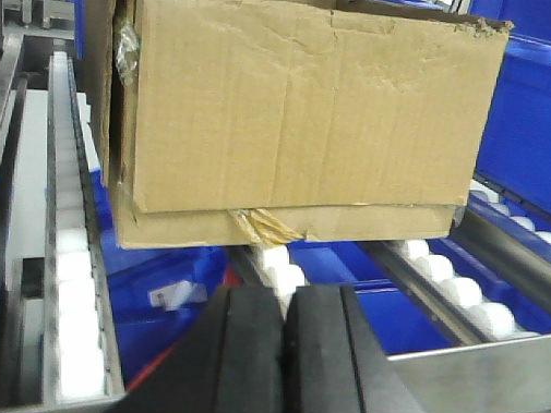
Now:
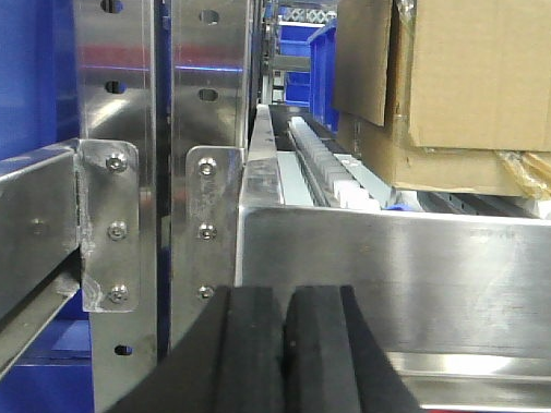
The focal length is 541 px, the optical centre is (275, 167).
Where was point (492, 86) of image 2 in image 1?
[222, 151]
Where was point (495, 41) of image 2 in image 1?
[225, 108]
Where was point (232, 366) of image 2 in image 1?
on the gripper
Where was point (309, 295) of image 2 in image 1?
on the gripper
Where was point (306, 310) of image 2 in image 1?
on the gripper
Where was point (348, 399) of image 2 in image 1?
on the gripper
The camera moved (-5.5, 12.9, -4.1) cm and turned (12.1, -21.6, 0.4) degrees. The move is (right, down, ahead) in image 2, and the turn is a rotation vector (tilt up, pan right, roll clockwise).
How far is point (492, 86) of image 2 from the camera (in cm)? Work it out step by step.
In image 1: (222, 151)
Lens distortion: small
Without the rotation = (222, 151) rotated by (-12.1, 21.6, -0.4) degrees = (432, 269)
Disparity in y = 269 - 86 = 183 px
Pixels from centre = 269 - 167 = 102 px
Depth = (focal length × move down - pixels from centre × move ahead) / disparity = (541 × 12.9 - 102 × (-4.1)) / 183 = (6978.9 - (-418.2)) / 183 = 7397.1 / 183 = 40.4 cm
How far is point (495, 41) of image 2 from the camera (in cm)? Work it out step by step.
In image 1: (225, 108)
Lens distortion: small
Without the rotation = (225, 108) rotated by (-12.1, 21.6, -0.4) degrees = (434, 224)
Disparity in y = 224 - 41 = 183 px
Pixels from centre = 224 - 167 = 57 px
Depth = (focal length × move down - pixels from centre × move ahead) / disparity = (541 × 12.9 - 57 × (-4.1)) / 183 = (6978.9 - (-233.7)) / 183 = 7212.6 / 183 = 39.4 cm
